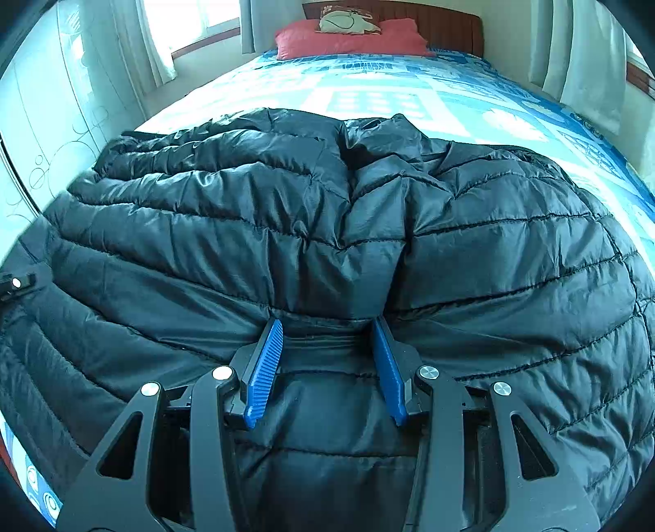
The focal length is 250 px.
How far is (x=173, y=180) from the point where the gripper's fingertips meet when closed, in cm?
13.4

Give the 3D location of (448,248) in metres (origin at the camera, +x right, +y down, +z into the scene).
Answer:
(0.058, -0.008, 0.112)

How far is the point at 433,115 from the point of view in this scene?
11.86 inches

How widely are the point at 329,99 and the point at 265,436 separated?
0.452 m

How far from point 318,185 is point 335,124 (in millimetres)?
70

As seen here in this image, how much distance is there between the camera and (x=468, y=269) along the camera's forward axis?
10.9cm

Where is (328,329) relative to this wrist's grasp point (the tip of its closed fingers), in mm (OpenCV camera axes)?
(-1, -7, -15)

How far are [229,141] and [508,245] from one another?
0.571 feet

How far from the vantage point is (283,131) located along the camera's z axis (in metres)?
0.149

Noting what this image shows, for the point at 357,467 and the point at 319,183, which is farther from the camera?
the point at 319,183

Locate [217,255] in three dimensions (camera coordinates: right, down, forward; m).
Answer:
(-0.053, -0.005, 0.114)

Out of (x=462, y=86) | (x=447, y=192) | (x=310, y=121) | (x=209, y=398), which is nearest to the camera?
(x=209, y=398)

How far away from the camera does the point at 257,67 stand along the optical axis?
2.816 feet

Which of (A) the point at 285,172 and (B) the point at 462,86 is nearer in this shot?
(A) the point at 285,172

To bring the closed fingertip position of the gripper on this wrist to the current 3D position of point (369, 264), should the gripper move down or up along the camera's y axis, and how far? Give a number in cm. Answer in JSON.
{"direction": "up", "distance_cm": 3.7}

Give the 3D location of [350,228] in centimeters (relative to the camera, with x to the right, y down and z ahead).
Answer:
(1.0, -1.7, 11.7)

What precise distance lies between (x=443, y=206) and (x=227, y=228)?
0.362ft

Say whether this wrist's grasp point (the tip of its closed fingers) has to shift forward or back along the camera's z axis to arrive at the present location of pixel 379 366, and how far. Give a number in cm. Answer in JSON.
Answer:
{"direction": "back", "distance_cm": 3.5}

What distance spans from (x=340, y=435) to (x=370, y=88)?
51.9cm

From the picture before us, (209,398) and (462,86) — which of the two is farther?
(462,86)

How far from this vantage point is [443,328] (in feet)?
0.354

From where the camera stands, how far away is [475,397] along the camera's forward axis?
66 millimetres

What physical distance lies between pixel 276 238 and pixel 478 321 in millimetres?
105

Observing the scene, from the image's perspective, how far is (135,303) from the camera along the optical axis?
0.109m

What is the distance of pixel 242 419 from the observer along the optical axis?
6.0 cm

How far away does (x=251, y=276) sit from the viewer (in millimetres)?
113

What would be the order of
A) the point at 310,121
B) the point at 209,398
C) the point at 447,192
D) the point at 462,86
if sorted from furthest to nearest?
the point at 462,86 > the point at 310,121 > the point at 447,192 > the point at 209,398
